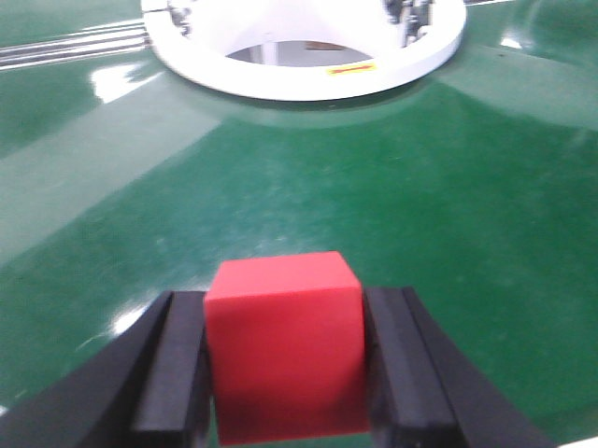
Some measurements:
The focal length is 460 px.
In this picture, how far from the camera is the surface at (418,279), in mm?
454 mm
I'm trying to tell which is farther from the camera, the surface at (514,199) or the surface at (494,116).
the surface at (494,116)
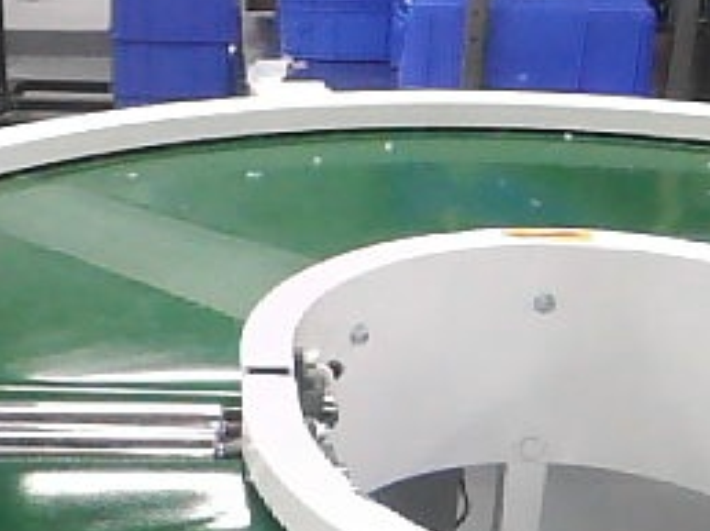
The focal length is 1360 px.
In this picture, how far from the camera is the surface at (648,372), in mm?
1283 mm
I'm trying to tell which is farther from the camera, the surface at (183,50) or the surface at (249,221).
the surface at (183,50)
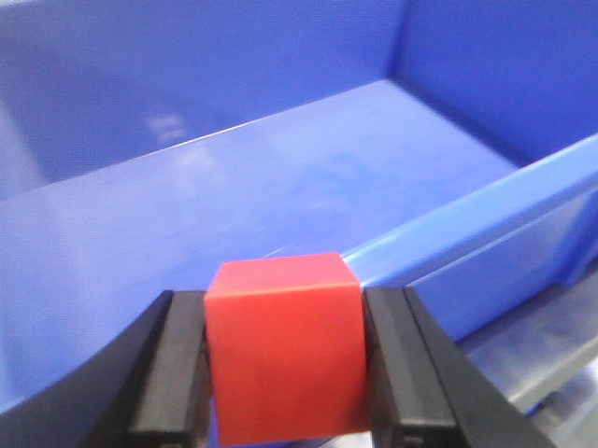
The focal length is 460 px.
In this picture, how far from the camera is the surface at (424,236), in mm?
170 mm
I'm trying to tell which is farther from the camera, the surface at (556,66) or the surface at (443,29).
the surface at (443,29)
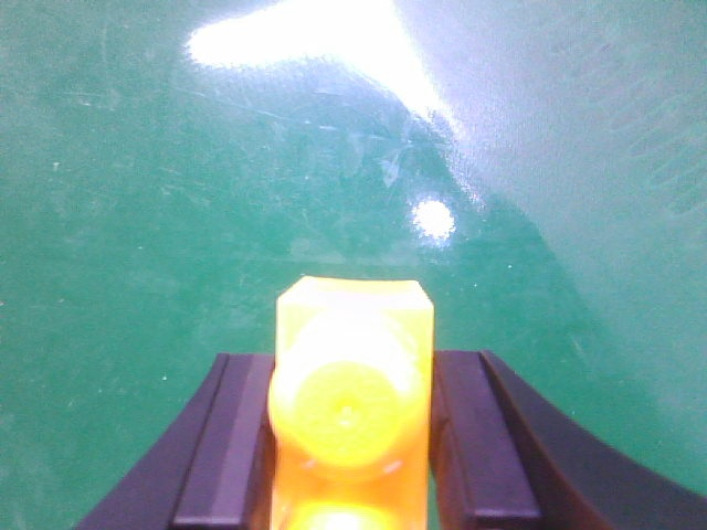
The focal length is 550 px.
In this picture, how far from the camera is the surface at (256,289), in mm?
303 mm
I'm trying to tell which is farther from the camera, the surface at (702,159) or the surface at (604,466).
the surface at (702,159)
